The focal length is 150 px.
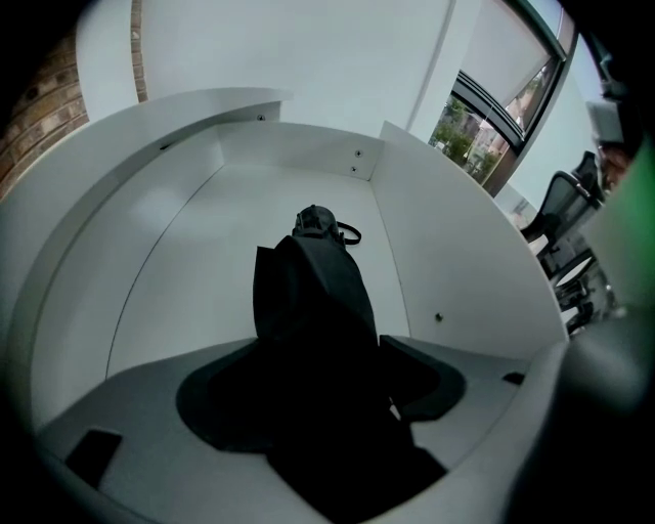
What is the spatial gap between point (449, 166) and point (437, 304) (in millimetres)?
110

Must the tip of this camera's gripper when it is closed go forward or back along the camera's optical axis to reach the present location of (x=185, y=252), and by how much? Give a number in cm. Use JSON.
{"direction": "forward", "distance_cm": 2.1}

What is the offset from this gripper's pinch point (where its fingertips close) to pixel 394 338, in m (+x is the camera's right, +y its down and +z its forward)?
(0.042, 0.002, -0.008)

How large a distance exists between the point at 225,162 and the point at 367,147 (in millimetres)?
268

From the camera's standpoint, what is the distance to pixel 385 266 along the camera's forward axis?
0.547 ft

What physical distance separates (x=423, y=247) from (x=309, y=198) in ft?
0.534

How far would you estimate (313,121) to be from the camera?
424mm

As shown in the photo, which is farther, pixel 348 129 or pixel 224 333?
pixel 348 129

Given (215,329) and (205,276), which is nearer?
(215,329)

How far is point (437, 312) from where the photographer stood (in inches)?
3.96

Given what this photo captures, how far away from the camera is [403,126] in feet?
1.389

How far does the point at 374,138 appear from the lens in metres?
0.213

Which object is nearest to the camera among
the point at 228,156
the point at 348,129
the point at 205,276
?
the point at 205,276

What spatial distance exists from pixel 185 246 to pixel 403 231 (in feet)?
0.795

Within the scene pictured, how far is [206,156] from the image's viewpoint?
0.185 m

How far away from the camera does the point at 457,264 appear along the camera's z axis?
0.287 feet

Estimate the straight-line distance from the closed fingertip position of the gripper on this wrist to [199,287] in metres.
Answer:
0.128

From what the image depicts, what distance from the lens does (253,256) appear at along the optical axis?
0.479ft

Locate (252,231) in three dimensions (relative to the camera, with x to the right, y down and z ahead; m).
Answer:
(-0.083, -0.035, 0.162)

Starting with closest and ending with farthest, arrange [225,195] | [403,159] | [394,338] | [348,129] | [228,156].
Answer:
[394,338]
[403,159]
[225,195]
[228,156]
[348,129]

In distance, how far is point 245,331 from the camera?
10.8 cm

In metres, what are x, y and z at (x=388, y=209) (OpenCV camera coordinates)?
(0.086, -0.074, 0.199)

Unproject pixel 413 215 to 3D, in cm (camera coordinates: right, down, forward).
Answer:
(9.0, -4.9, 14.3)

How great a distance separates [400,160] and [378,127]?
0.457 metres

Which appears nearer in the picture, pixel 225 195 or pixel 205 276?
pixel 205 276

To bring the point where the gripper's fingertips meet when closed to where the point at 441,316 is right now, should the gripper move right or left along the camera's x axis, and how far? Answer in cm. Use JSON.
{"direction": "right", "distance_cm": 7.8}
